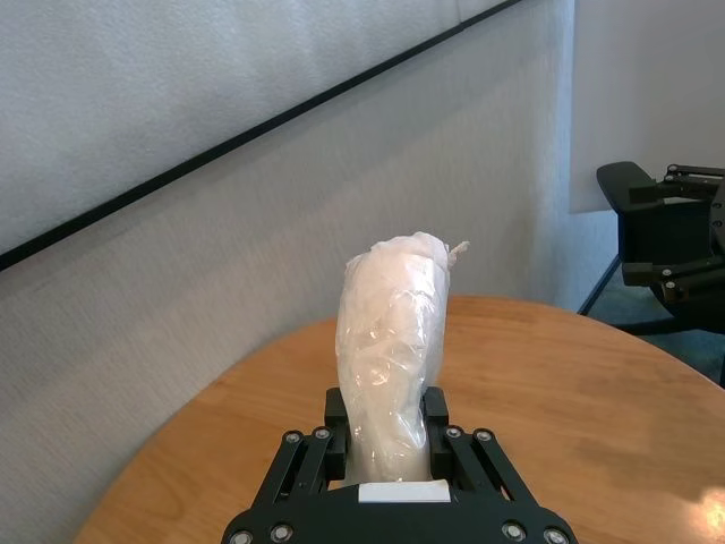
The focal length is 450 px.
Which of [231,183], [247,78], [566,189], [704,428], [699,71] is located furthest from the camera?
[566,189]

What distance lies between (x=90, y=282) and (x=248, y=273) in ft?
0.575

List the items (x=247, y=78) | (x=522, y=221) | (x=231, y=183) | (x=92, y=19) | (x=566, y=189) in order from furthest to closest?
(x=566, y=189) > (x=522, y=221) > (x=231, y=183) > (x=247, y=78) > (x=92, y=19)

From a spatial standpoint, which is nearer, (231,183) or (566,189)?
(231,183)

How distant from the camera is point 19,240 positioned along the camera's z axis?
1.196 ft

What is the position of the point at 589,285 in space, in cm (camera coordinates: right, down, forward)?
(78.3, 2.8, 149.0)

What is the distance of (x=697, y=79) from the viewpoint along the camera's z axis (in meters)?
0.838

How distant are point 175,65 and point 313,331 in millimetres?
330

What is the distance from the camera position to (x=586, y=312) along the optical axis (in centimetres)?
151.6

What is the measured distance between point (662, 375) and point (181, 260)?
1.561 ft

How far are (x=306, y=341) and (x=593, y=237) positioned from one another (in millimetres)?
1212

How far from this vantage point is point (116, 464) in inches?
18.91

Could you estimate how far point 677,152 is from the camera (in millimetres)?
914

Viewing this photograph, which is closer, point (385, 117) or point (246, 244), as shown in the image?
point (246, 244)

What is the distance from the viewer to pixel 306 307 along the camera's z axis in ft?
2.056

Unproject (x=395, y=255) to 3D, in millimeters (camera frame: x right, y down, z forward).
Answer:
(17, -9, 194)

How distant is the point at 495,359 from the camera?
0.444 metres

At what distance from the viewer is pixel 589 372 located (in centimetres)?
39.9

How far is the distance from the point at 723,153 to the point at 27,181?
1.123 meters

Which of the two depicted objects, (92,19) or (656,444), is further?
(92,19)

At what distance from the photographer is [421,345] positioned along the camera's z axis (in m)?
0.168

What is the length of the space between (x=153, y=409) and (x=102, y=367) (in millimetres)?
81

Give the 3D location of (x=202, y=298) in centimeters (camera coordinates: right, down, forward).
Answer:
(-17.9, 2.5, 51.2)
